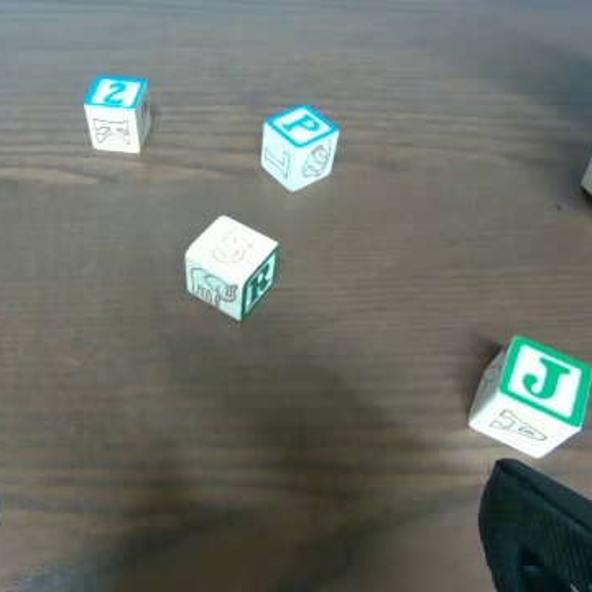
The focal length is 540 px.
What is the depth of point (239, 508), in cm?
19.6
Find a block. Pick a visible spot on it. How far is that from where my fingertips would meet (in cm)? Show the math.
Where the fingertips would meet: at (227, 485), depth ≈ 9.5 cm
Block: at (533, 392), depth ≈ 19.3 cm
Ahead = object depth − fingertip depth = 19.3 − 9.5 = 9.8 cm
Right of the fingertips ≈ 11.1 cm
Down from the fingertips ≈ 0.1 cm
Total distance = √(ahead² + right² + down²) = √(9.8² + 11.1² + 0.1²) = 14.8 cm
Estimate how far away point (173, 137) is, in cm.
32.2
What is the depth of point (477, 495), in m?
0.201
